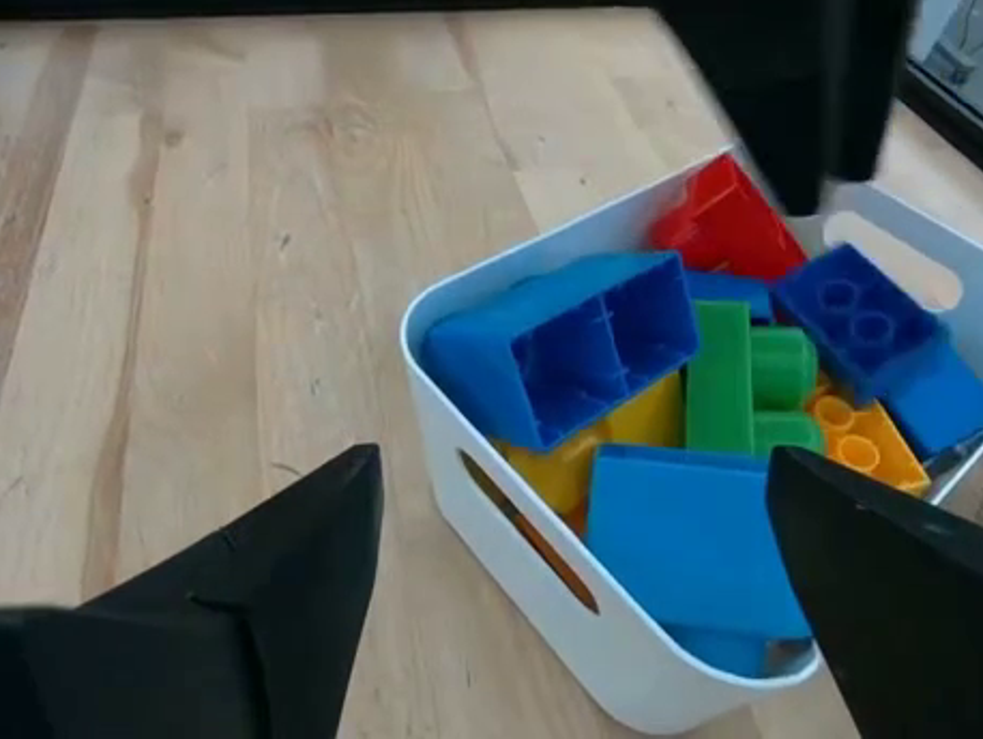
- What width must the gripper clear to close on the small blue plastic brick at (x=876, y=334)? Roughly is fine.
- 0.05 m or so.
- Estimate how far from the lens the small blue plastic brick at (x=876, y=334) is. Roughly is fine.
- The camera is 0.23 m from the small blue plastic brick at (x=876, y=334).
